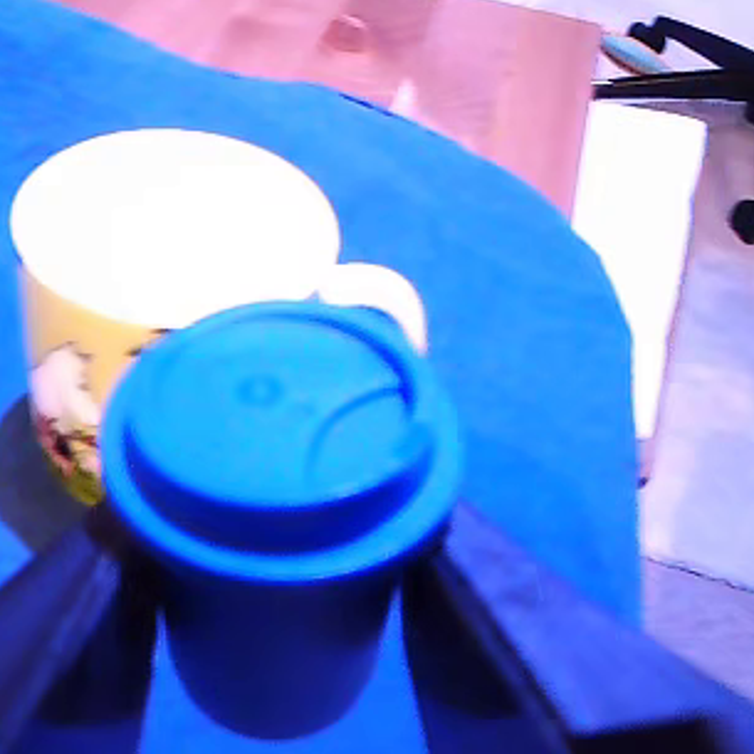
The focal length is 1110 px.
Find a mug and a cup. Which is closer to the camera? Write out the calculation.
Mug: pixel (147, 231), depth ~ 28.7 cm
Cup: pixel (283, 443), depth ~ 9.8 cm
Compare the depths: 9.8 < 28.7
Answer: cup
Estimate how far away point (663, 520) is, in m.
1.272
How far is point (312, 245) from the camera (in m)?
0.284
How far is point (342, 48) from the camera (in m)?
0.535
